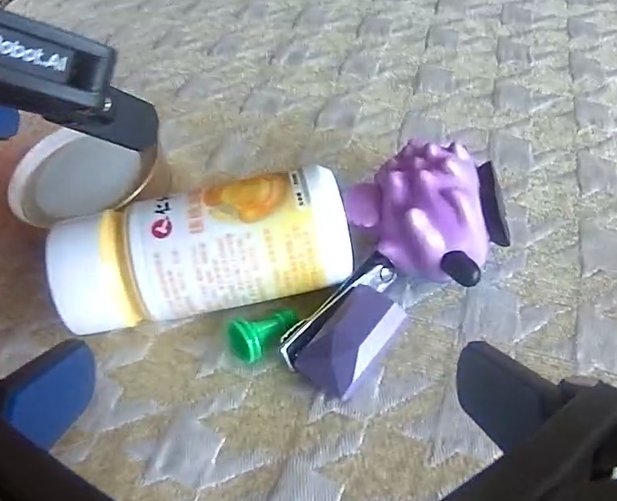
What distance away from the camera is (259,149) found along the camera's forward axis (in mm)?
288

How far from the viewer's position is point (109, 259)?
0.198 metres

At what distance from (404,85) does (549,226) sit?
0.117 meters

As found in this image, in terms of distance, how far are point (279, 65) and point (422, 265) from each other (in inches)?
7.07

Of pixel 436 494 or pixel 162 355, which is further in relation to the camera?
pixel 162 355

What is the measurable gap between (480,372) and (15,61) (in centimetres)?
12.8

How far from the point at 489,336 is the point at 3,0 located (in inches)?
20.56

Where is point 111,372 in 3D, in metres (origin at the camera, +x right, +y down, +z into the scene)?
(-0.073, 0.047, 0.215)

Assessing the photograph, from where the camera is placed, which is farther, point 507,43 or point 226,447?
point 507,43

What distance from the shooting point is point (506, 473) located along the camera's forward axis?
0.222 ft

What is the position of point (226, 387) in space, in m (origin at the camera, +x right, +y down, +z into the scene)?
(-0.029, 0.048, 0.207)

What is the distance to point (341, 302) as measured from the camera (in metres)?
0.209

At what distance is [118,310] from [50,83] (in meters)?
0.091

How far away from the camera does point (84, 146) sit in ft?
0.900

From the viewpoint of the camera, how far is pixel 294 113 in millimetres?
304

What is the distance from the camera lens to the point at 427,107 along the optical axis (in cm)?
29.6

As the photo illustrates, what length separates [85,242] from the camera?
0.200 metres

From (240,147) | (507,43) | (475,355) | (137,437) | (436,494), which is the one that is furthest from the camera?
(507,43)

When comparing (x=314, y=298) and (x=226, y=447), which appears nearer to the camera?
(x=226, y=447)

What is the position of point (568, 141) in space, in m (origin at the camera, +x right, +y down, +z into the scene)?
(0.126, -0.051, 0.269)

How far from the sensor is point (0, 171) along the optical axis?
304 mm

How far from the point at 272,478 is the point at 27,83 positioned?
0.138m

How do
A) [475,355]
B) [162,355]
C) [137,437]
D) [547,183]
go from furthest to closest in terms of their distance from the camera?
1. [547,183]
2. [162,355]
3. [137,437]
4. [475,355]
